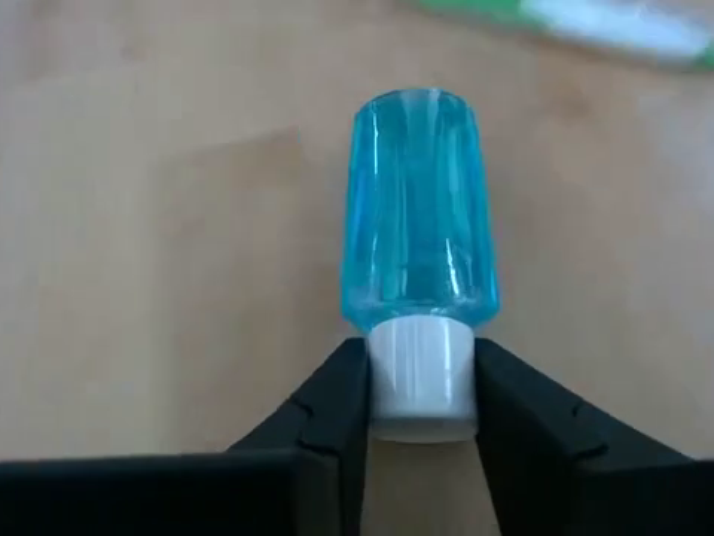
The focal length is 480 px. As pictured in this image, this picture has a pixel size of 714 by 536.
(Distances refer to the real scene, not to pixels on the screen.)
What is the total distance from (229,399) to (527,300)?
3.03 inches

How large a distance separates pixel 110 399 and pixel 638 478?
11.2 centimetres

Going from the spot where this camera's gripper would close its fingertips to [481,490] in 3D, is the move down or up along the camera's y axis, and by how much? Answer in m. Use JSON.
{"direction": "down", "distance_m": 0.027}

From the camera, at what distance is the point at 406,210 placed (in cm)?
10.7

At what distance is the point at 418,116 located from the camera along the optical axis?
11.8 centimetres

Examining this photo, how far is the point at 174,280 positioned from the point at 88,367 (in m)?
0.029

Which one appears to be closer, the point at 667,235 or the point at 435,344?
the point at 435,344

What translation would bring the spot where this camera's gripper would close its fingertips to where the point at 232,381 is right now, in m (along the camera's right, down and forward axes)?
(-0.044, 0.007, 0.008)

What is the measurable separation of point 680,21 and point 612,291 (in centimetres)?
10.5

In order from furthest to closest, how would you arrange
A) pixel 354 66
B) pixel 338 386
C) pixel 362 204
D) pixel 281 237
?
pixel 354 66 → pixel 281 237 → pixel 362 204 → pixel 338 386

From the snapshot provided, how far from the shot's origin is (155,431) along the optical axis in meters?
0.112

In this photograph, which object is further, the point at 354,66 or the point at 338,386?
the point at 354,66

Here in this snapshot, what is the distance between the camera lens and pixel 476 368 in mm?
94

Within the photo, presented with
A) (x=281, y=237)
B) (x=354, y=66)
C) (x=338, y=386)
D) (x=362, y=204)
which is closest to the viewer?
(x=338, y=386)

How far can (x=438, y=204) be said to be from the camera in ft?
0.353

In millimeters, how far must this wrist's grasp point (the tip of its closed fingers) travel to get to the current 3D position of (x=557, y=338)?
35

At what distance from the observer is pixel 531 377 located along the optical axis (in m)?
0.083

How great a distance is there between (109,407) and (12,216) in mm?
71

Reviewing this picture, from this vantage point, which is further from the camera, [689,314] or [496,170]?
[496,170]

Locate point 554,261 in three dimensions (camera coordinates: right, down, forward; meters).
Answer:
(0.052, -0.002, 0.125)

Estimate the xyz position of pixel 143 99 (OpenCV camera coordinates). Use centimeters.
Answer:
(-7.2, -5.7, 16.5)

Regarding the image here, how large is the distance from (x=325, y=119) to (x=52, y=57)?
107 mm

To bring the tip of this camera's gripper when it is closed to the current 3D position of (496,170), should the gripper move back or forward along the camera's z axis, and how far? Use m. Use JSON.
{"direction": "forward", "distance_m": 0.032}

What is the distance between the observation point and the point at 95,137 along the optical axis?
0.158m

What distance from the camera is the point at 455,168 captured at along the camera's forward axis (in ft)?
0.372

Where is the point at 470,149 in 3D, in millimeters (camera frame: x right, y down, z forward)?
(28, -29, 119)

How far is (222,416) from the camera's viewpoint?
0.113m
